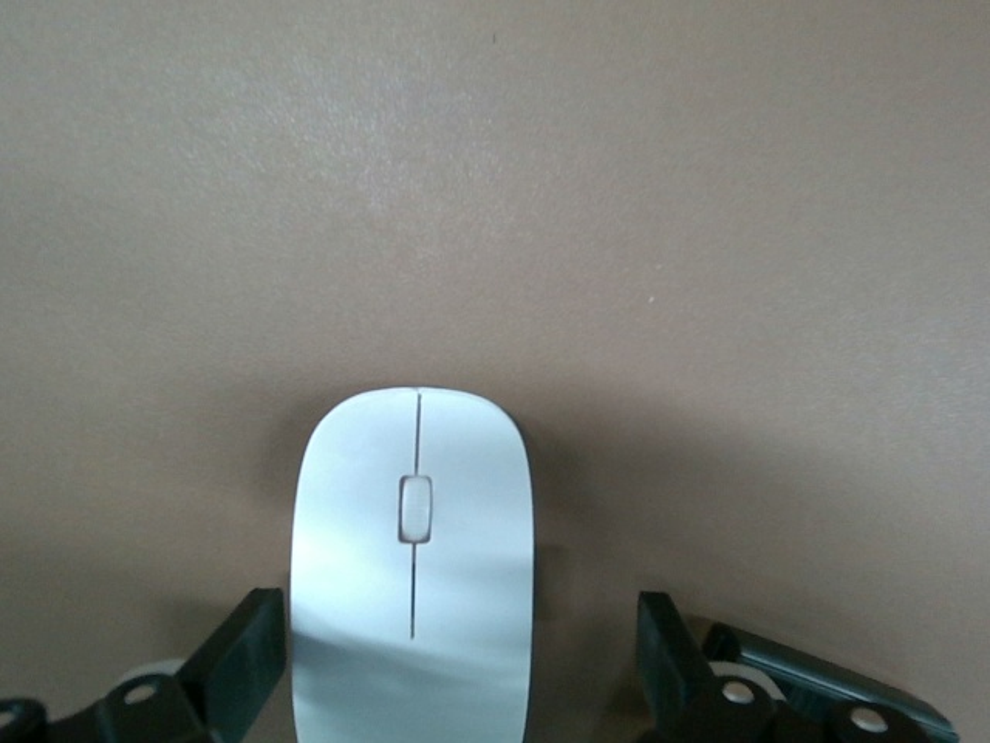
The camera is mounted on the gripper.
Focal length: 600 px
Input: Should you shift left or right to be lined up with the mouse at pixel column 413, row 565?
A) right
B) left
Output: B
